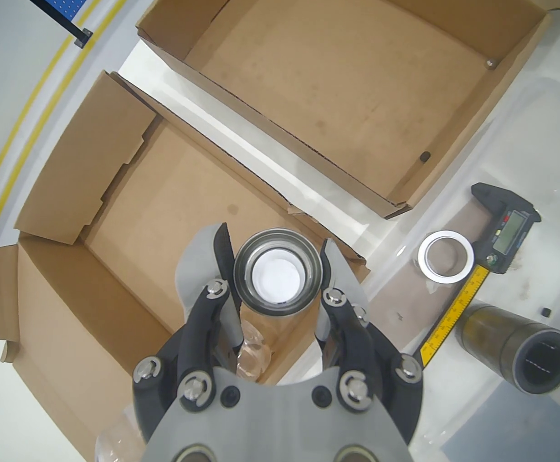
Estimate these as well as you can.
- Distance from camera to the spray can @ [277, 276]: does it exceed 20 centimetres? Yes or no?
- no
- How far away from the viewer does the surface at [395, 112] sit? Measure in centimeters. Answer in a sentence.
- It's roughly 22.6 centimetres from the lens.
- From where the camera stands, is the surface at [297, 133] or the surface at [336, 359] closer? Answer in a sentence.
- The surface at [336, 359] is the nearer one.
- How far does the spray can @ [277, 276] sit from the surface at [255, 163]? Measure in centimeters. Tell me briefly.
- Just about 17.7 centimetres.
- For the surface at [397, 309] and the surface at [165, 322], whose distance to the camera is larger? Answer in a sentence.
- The surface at [165, 322], it's more distant.
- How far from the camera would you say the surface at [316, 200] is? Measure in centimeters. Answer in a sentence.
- The depth is 23.6 centimetres.
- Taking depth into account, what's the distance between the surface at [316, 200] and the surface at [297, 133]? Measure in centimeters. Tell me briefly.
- approx 7.7 centimetres
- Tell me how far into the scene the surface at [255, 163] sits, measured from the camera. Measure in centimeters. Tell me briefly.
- About 25.1 centimetres.
